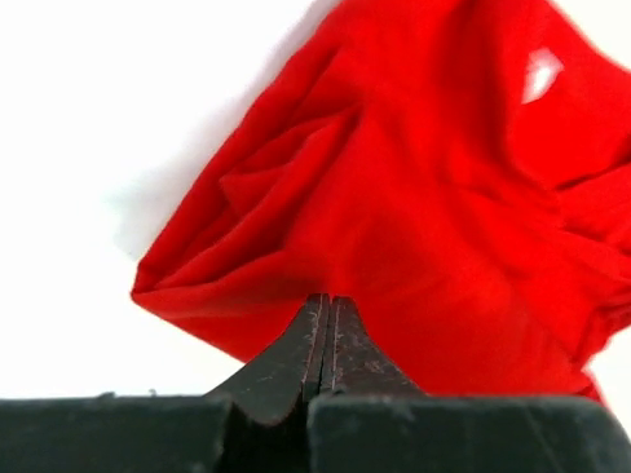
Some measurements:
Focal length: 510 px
So how far away from us is the surface at (598,274) in this picture (metres)? Round it.
0.23 metres.

the surface at (523,305) further than 0.36 metres from cam
No.

whether the surface at (73,12) is farther from the viewer than the surface at (604,199)
No.

